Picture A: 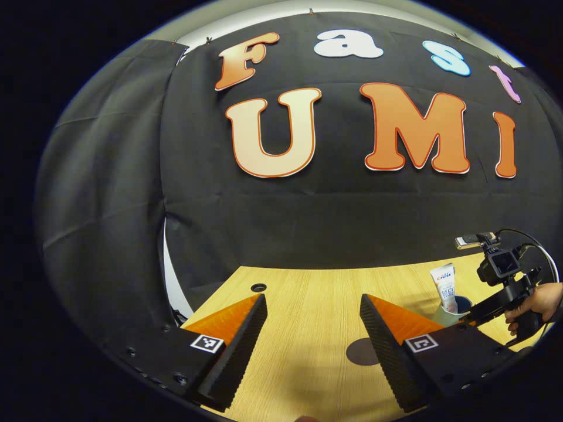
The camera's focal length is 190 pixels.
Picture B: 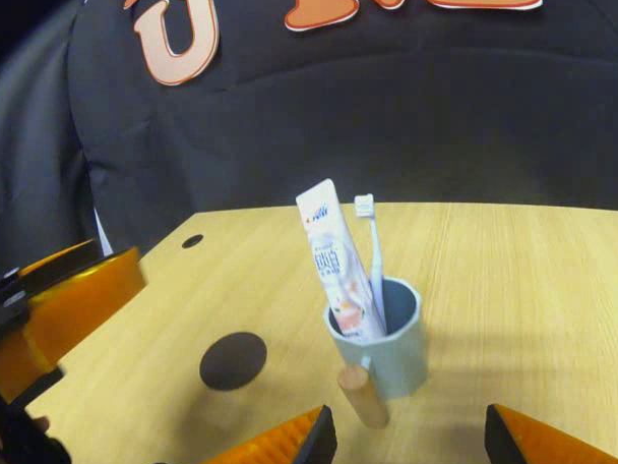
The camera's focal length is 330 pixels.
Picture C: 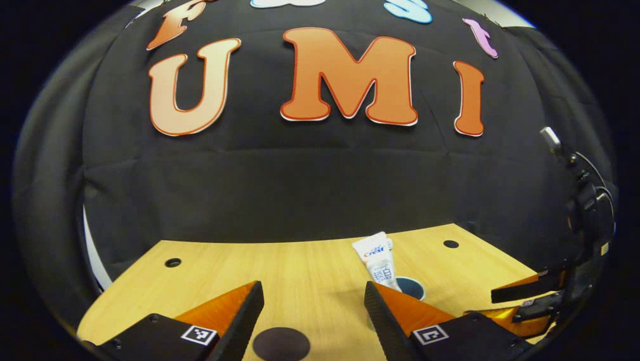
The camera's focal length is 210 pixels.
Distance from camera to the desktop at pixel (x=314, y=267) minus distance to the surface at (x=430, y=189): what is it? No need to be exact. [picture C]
-131 millimetres
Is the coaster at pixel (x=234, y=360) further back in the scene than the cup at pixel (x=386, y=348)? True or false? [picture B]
true
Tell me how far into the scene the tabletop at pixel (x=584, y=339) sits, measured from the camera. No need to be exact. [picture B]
220 millimetres
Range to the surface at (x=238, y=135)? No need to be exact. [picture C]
510 millimetres
